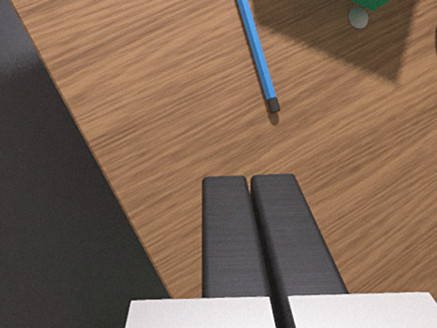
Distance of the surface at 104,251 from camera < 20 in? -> no
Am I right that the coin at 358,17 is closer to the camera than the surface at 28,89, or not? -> yes
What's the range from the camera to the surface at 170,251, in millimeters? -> About 317 mm.
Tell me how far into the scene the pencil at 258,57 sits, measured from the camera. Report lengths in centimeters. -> Somewhere near 34.0 cm.
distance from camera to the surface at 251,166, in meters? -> It's roughly 0.342 m from the lens.
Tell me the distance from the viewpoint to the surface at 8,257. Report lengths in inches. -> Estimated at 35.1 in.
